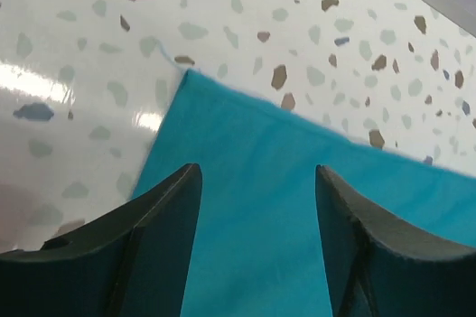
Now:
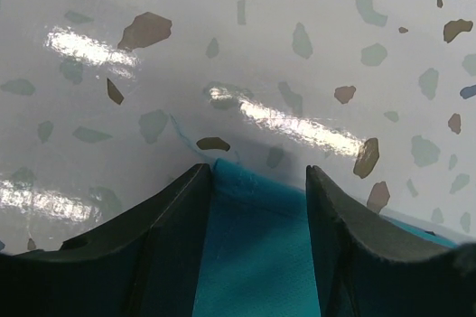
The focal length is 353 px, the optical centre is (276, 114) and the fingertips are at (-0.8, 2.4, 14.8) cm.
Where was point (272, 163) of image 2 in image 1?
[220, 75]
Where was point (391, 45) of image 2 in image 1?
[290, 10]
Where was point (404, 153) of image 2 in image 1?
[302, 76]
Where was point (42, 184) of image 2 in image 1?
[78, 78]
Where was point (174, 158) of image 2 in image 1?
[161, 68]
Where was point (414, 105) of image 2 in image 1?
[306, 47]
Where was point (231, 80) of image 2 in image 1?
[195, 23]
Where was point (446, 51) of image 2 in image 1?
[324, 16]
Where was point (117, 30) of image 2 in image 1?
out of view
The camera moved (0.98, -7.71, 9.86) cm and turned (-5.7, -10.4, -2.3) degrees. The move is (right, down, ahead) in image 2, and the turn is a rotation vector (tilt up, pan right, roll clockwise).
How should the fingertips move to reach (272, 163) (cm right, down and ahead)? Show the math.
Same point in image 1: (220, 75)
Lens distortion: small
Without the rotation = (220, 75) rotated by (5.7, 10.4, 2.3) degrees = (287, 39)
Shift in y = 39 - 163 = -124 px
Pixels from centre = 39 - 114 = -75 px
Depth = (focal length * move down - pixels from centre * move ahead) / shift = (353 * (-7.71) - (-75) * 9.86) / (-124) = (-2721.63 - (-739.5)) / (-124) = -1982.13 / (-124) = 16.0 cm
Right of the camera = (x - centre x) * depth / focal length = (272 - 276) * 16.0 / 353 = -0.2 cm
Down from the camera = (y - centre y) * depth / focal length = (163 - 114) * 16.0 / 353 = 2.2 cm
From the fingertips = (right, down, depth) - fingertips = (-0.2, 2.2, 16.0) - (-0.8, 2.4, 14.8) = (0.6, -0.2, 1.2) cm
Would closing now pinch that exact spot? maybe
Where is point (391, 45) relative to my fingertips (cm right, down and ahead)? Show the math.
Same point in image 1: (290, 10)
Lens distortion: small
Without the rotation = (290, 10) rotated by (5.7, 10.4, 2.3) degrees = (362, -31)
Shift in y = -31 - 45 = -76 px
Pixels from centre = -31 - 114 = -145 px
Depth = (focal length * move down - pixels from centre * move ahead) / shift = (353 * (-7.71) - (-145) * 9.86) / (-76) = (-2721.63 - (-1429.7)) / (-76) = -1291.93 / (-76) = 17.0 cm
Right of the camera = (x - centre x) * depth / focal length = (391 - 276) * 17.0 / 353 = 5.5 cm
Down from the camera = (y - centre y) * depth / focal length = (45 - 114) * 17.0 / 353 = -3.3 cm
From the fingertips = (right, down, depth) - fingertips = (5.5, -3.3, 17.0) - (-0.8, 2.4, 14.8) = (6.3, -5.7, 2.2) cm
Would closing now pinch that exact spot? no
